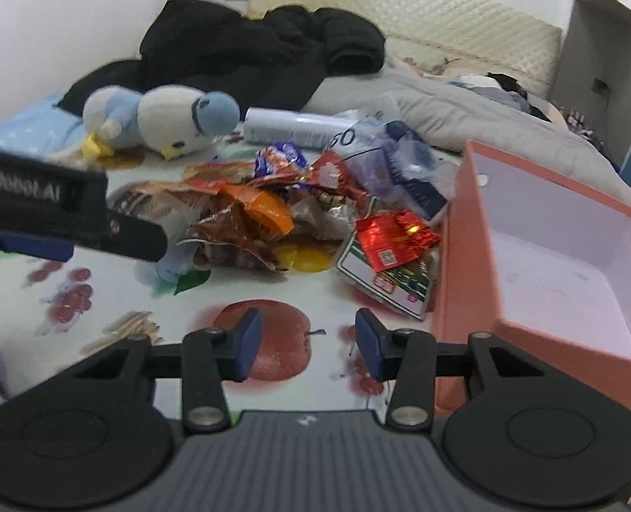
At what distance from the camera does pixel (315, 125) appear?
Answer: The camera is 0.535 m from pixel (315, 125).
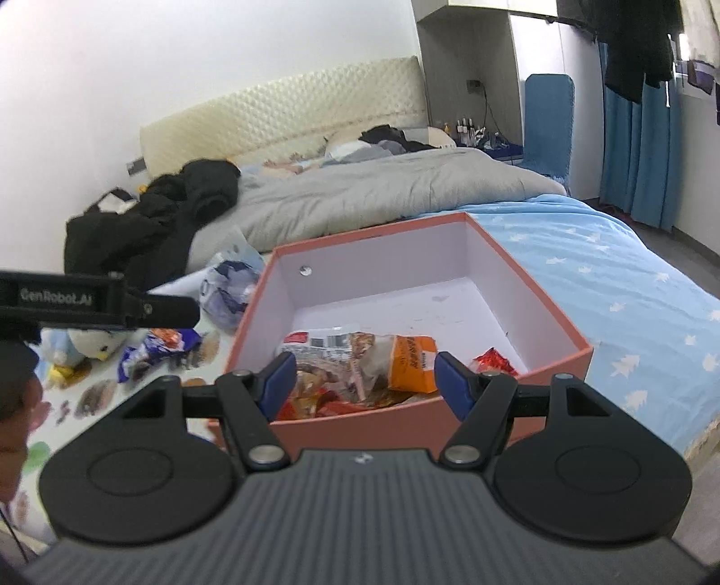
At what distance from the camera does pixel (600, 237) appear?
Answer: The camera is 0.576 m from pixel (600, 237).
